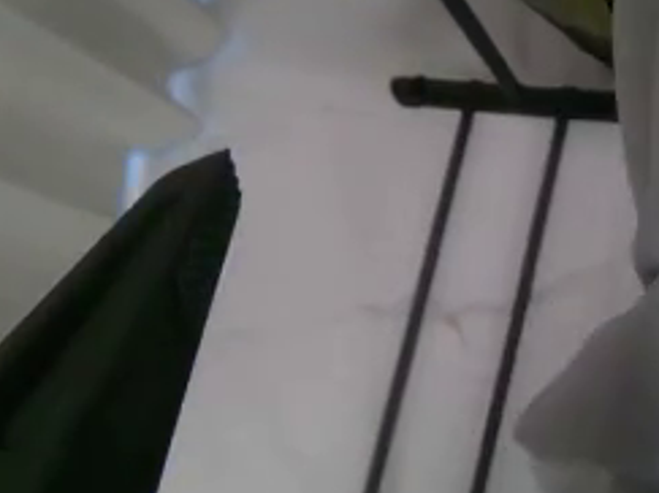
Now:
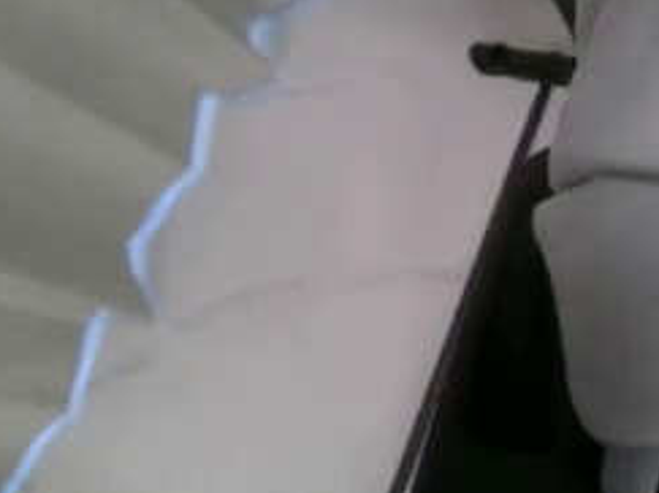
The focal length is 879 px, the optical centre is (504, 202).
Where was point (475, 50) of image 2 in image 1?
[396, 84]
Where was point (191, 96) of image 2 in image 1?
[120, 157]
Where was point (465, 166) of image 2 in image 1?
[397, 200]
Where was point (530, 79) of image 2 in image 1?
[451, 108]
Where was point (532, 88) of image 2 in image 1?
[455, 116]
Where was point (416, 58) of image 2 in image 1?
[338, 97]
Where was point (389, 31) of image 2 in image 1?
[309, 73]
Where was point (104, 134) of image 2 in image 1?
[30, 205]
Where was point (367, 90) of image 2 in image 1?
[293, 134]
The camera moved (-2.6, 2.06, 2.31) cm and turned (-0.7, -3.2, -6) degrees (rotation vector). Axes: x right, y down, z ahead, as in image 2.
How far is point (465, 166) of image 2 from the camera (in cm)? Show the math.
Same point in image 1: (397, 200)
Lens distortion: small
Without the rotation = (397, 200) rotated by (0.7, 3.2, 6) degrees = (448, 181)
Shift in x = 448 - 465 = -17 px
Pixels from centre = 448 - 504 = -56 px
Depth = (focal length * move right - pixels from centre * move ahead) / shift = (879 * (-2.6) - (-56) * 2.31) / (-17) = (-2285.4 - (-129.36)) / (-17) = -2156.04 / (-17) = 126.8 cm
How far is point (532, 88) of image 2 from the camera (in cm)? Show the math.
Same point in image 1: (455, 116)
Lens distortion: small
Without the rotation = (455, 116) rotated by (0.7, 3.2, 6) degrees = (514, 103)
Shift in x = 514 - 532 = -18 px
Pixels from centre = 514 - 504 = 10 px
Depth = (focal length * move right - pixels from centre * move ahead) / shift = (879 * (-2.6) - 10 * 2.31) / (-18) = (-2285.4 - 23.1) / (-18) = -2308.5 / (-18) = 128.2 cm
